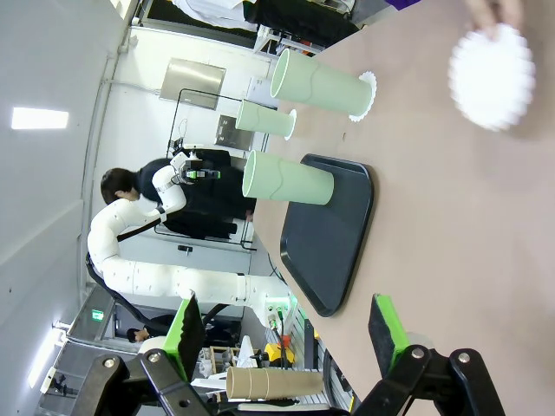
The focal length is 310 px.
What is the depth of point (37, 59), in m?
1.77
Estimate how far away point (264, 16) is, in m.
2.01
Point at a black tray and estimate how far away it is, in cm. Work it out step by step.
Pixel: (323, 236)
Opposite edges: (306, 296), (342, 160)
Apparent span = sqrt((342 - 306)^2 + (296 - 160)^2) = 141 px
Actual span ≈ 26.5 cm
Distance = focal length * actual span / apparent span = 310 * 26.5 / 141 = 58.3 cm
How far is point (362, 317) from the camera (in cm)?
42.8
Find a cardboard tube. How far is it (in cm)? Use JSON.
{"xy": [245, 383], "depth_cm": 69.3}
